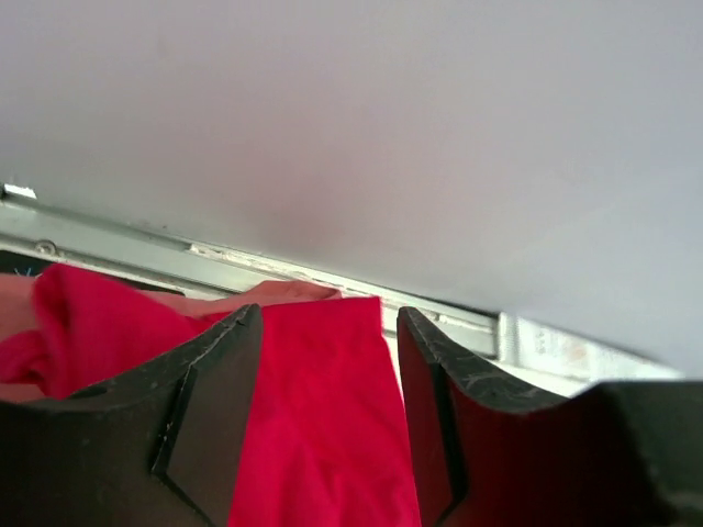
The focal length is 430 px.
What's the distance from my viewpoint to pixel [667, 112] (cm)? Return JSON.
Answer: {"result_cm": 20.5}
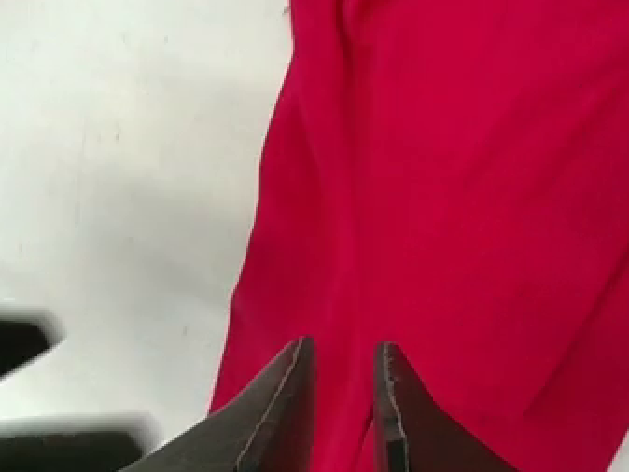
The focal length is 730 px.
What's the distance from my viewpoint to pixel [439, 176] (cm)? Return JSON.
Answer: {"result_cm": 31.1}
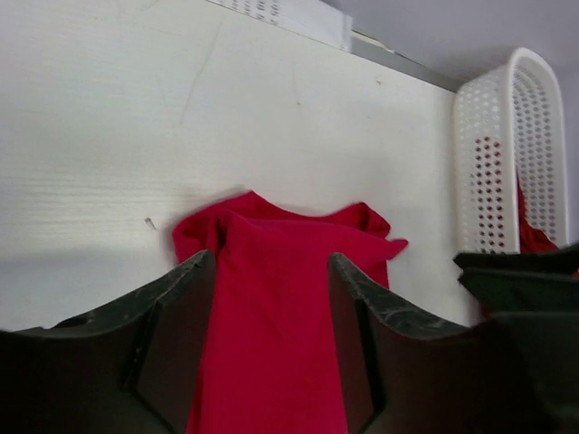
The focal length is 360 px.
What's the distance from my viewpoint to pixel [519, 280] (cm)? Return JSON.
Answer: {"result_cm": 25.5}
